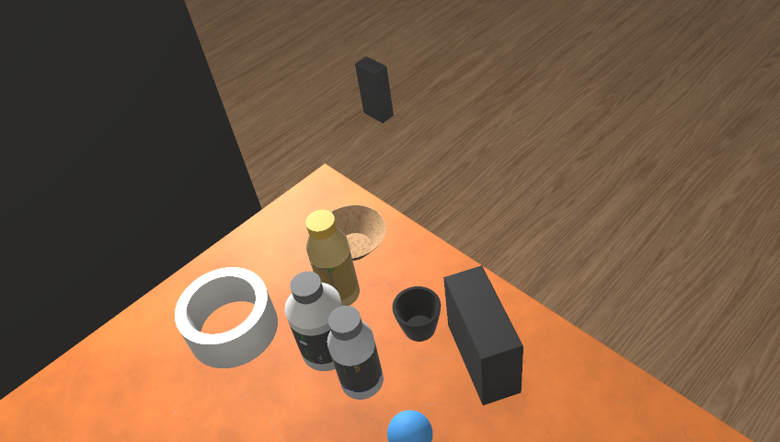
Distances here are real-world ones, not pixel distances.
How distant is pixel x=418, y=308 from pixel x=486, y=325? Approx. 126 mm
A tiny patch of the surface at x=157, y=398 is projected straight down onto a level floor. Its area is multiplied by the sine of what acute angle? Approx. 90°
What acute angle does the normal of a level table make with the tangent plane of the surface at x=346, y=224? Approx. 37°
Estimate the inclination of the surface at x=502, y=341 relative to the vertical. Approx. 90°
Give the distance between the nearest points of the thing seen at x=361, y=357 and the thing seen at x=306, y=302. Approx. 6 mm
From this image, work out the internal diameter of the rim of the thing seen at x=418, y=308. Approx. 44 mm
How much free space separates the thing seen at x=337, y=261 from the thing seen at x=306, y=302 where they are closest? Approx. 23 mm
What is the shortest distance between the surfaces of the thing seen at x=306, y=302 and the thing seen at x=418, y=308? Approx. 49 mm
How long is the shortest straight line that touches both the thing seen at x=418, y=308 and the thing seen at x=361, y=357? Approx. 38 mm
